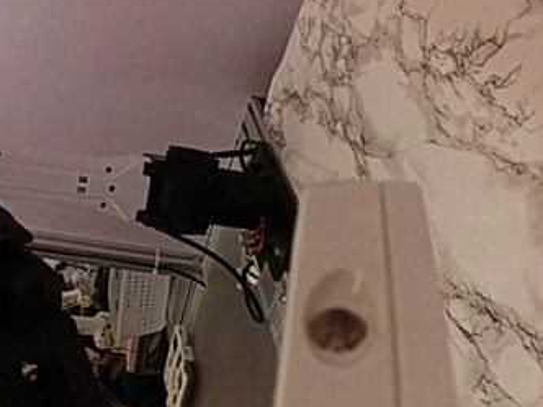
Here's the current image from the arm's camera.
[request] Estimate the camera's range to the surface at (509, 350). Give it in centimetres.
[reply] approximately 26.1 centimetres
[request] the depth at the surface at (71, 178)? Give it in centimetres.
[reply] approximately 51.0 centimetres
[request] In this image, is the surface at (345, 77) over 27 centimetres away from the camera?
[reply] yep
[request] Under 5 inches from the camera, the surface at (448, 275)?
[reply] nope
